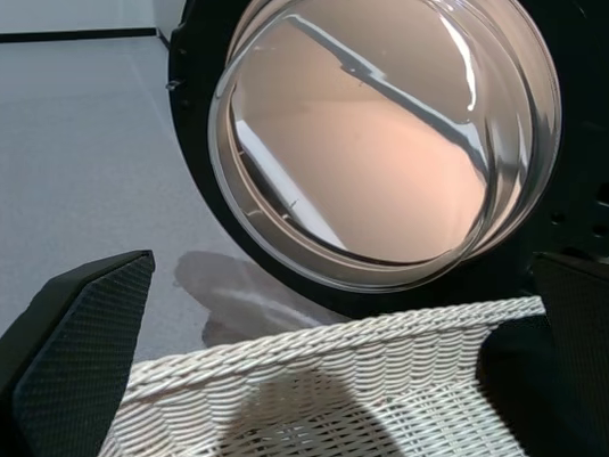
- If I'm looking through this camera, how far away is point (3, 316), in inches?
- About 26.6 inches.
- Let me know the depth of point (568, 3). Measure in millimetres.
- Approximately 273 millimetres.
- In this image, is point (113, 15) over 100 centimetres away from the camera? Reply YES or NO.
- YES
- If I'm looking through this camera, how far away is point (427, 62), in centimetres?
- Close to 31.7 centimetres.
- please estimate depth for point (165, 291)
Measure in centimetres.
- About 75.6 centimetres.
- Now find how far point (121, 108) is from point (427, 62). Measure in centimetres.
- Best guess: 100.8 centimetres.
